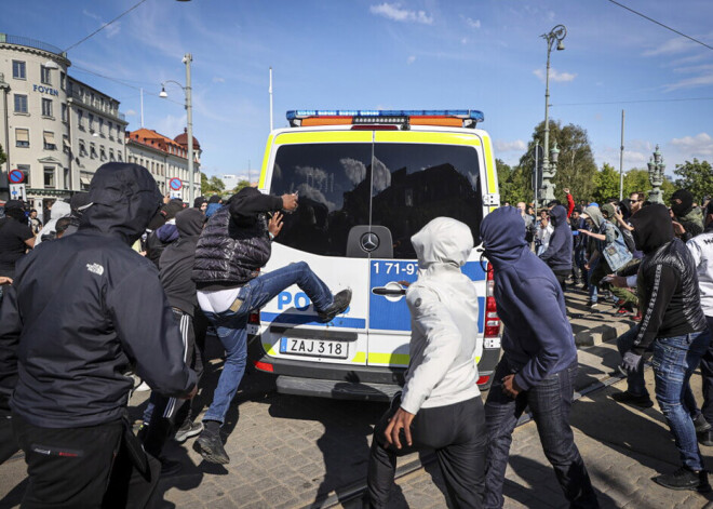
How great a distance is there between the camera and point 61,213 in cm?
719

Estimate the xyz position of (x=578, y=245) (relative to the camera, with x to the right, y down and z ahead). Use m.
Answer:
(5.75, -0.22, 13.88)

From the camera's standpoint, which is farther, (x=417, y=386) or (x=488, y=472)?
(x=488, y=472)

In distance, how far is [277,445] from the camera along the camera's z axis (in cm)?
418

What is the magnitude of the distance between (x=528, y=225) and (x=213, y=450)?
1197cm

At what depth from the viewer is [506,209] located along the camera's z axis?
9.46 ft

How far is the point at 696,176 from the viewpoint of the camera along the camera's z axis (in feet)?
168

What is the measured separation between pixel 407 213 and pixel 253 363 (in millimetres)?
1762

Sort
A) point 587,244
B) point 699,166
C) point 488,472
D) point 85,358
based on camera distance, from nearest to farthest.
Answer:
point 85,358 < point 488,472 < point 587,244 < point 699,166

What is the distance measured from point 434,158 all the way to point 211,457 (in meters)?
2.72

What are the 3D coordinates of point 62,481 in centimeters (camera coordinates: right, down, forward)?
(-106, 82, 194)

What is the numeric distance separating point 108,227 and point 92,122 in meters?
70.8

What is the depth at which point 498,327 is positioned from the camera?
4172 mm

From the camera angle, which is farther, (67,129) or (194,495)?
(67,129)

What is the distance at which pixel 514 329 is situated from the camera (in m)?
2.94

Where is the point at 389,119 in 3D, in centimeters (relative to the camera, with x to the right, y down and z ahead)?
(27, -111, 439)

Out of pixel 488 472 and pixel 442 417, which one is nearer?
pixel 442 417

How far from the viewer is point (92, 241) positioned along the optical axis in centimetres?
203

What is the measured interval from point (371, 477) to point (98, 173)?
5.83ft

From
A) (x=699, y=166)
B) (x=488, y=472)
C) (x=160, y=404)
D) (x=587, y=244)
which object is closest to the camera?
(x=488, y=472)

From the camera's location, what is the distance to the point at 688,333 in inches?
147

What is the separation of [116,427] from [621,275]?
14.0 feet

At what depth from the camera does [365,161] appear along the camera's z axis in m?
4.27
